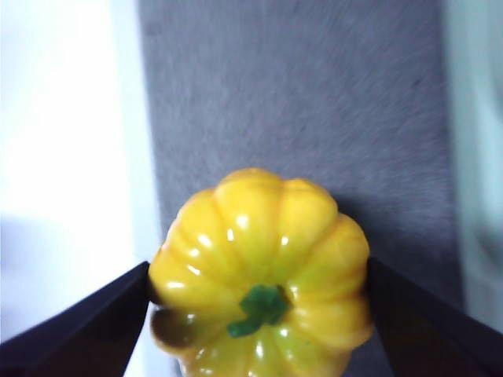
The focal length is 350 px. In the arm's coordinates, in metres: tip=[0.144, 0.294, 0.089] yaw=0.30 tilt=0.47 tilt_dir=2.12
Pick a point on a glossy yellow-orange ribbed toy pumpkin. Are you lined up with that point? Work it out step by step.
Glossy yellow-orange ribbed toy pumpkin: at (263, 301)
Going straight down, the gripper lands at: (260, 272)
Gap right in the image ≈ 0.002 m
Gap up in the image ≈ -0.006 m
Image right, in the arm's axes = (cos(yaw), sin(yaw)) = (cos(0.30), sin(0.30)) = (0.955, 0.296)
Image up, in the arm's axes = (-sin(yaw), cos(yaw)) = (-0.296, 0.955)
Move = gap right · image right + gap up · image up = 0.002 · (0.955, 0.296) + (-0.006) · (-0.296, 0.955) = (0.004, -0.005) m
Target = tip + move = (0.144, 0.294) + (0.004, -0.005) = (0.148, 0.289) m
Length of the move = √(0.004² + (-0.005)²) = 0.006 m
Lined up (within 0.02 m)? 0.006 < 0.02, so yes
